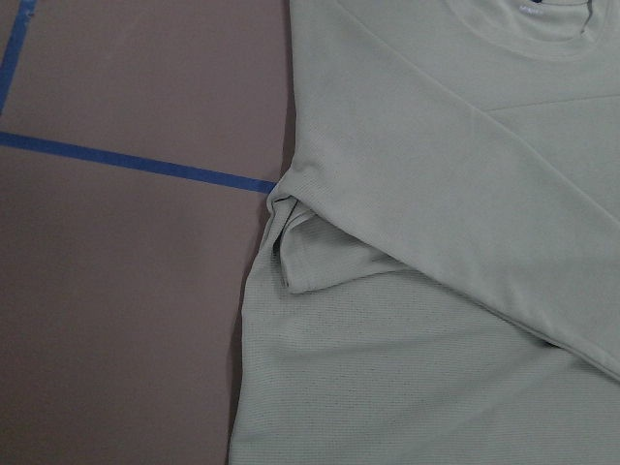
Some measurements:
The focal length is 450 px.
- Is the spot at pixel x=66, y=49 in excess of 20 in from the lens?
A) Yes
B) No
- B) No
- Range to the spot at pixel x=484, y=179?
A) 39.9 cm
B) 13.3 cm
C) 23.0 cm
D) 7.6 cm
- A) 39.9 cm
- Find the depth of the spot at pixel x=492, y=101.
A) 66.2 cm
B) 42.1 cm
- B) 42.1 cm
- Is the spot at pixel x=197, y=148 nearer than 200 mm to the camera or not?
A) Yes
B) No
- B) No
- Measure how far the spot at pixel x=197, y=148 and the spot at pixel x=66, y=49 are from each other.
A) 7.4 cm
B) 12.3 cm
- B) 12.3 cm
